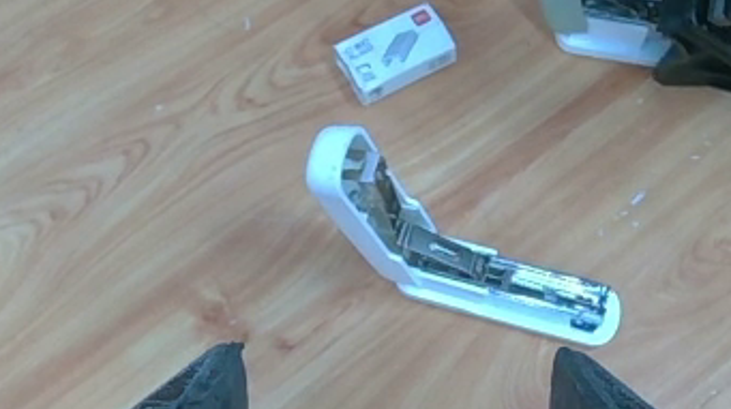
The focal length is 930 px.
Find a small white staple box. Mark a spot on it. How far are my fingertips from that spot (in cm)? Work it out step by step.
Where the fingertips would meet: pixel (395, 366), depth ~ 14.9 cm
Small white staple box: pixel (404, 50), depth ~ 46.2 cm
Ahead = object depth - fingertip depth = 46.2 - 14.9 = 31.3 cm
Right of the fingertips ~ 0.1 cm
Down from the fingertips ~ -12.1 cm
Distance = sqrt(ahead**2 + right**2 + down**2) = sqrt(31.3**2 + 0.1**2 + (-12.1)**2) = 33.6 cm
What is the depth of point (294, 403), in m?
0.422
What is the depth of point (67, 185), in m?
0.453
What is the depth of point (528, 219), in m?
0.454
